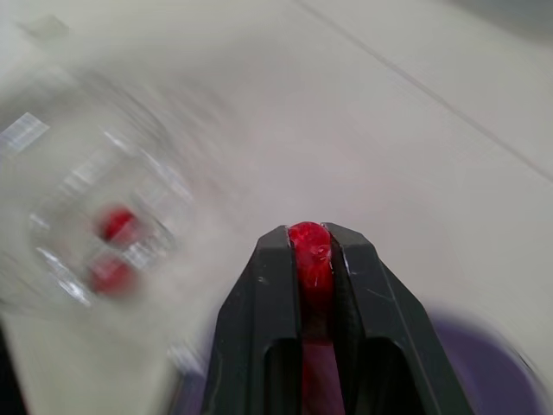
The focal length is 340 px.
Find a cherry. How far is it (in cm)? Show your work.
Location: (309, 251)
Edge pixels: (309, 222), (312, 308)
Apparent span = √((312 − 309)² + (308 − 222)²) = 86 px
Physical span ≈ 2.1 cm
Distance from the camera = focal length × physical span ÷ apparent span = 340 × 2.1 ÷ 86 = 8.3 cm
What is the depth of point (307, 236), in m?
0.08
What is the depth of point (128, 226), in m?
0.26
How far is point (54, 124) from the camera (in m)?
0.35
